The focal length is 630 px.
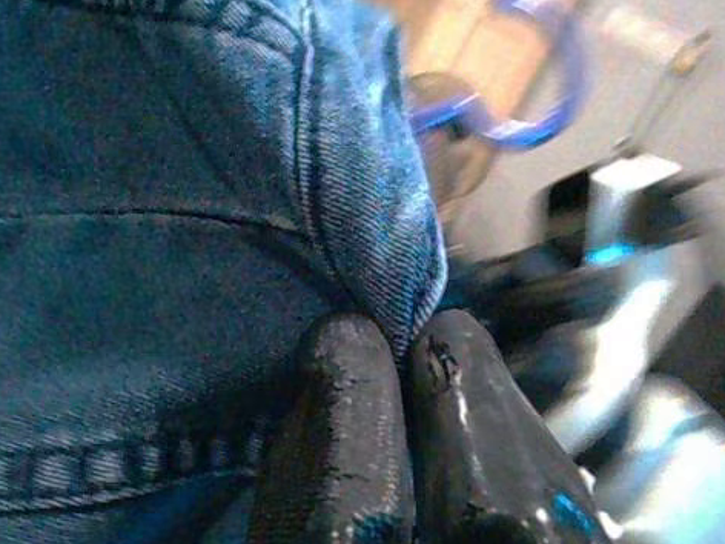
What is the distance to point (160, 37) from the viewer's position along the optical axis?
109mm

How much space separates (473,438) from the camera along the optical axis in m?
0.07

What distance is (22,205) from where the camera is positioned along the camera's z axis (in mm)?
122

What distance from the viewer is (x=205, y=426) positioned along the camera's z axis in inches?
4.04

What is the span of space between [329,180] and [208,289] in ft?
0.10

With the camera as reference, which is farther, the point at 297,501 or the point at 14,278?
the point at 14,278

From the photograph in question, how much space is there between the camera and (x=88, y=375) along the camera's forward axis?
106mm

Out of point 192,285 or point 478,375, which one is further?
point 192,285

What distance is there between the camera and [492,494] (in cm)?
6.0

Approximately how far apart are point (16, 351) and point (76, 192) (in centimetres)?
3.2

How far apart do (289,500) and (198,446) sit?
45mm

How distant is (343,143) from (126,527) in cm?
7.0

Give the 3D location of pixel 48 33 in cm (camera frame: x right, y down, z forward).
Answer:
(-6.0, -4.6, 11.9)

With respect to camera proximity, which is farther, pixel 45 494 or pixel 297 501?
pixel 45 494

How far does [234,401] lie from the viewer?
10.3 centimetres

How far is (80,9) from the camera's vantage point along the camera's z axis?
0.12m

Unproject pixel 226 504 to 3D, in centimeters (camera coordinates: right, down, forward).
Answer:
(-2.3, 3.9, 10.3)

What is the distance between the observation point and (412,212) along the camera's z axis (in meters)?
0.10

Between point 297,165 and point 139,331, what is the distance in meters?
0.04

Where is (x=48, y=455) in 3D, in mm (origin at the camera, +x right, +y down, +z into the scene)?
(-51, 30, 98)
